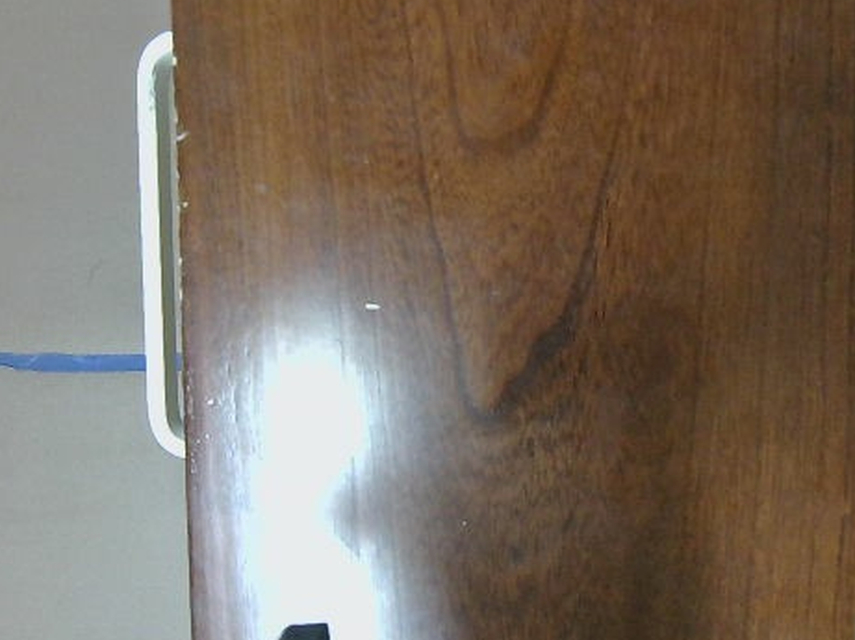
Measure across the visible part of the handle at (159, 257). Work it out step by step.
Actual size ≈ 17.3 cm
Edge pixels: (154, 38), (165, 448)
Size in the image = √((165 - 154)² + (448 - 38)²) = 410 px
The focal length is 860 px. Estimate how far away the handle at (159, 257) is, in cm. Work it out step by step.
Distance from the camera = focal length × actual size / size in the image = 860 × 17.3 / 410 = 36.3 cm
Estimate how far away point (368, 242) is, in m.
0.282
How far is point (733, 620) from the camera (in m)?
0.291
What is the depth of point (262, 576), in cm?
28.8
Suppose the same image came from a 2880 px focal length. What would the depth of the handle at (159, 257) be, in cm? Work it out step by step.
Distance from the camera = focal length × actual size / size in the image = 2880 × 17.3 / 410 = 121.5 cm
